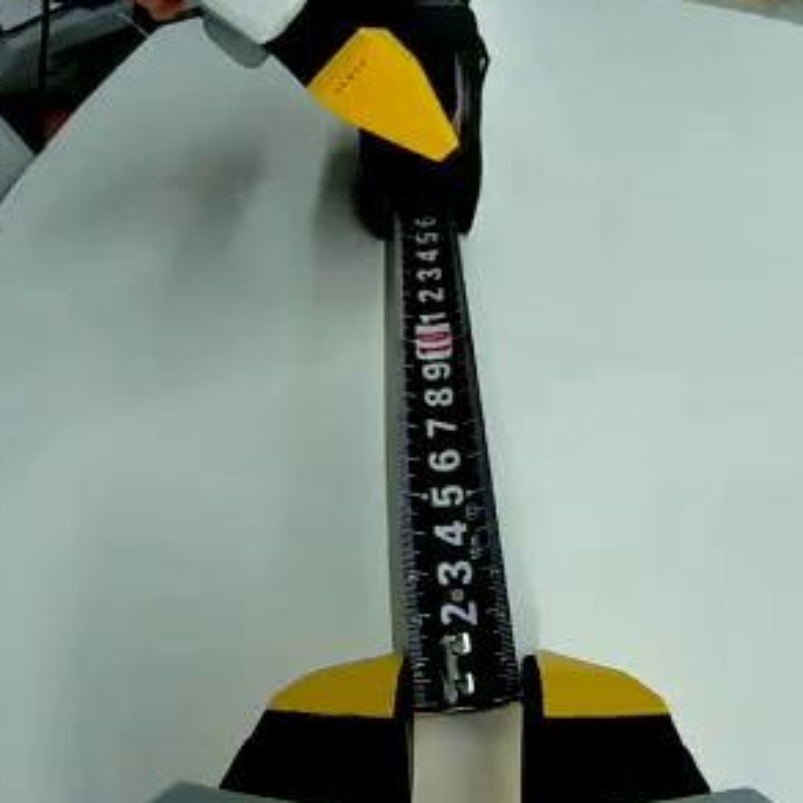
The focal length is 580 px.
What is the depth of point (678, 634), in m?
0.131
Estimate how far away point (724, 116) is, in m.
0.301
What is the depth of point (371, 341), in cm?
18.7
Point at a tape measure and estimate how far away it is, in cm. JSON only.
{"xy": [453, 568], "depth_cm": 12.5}
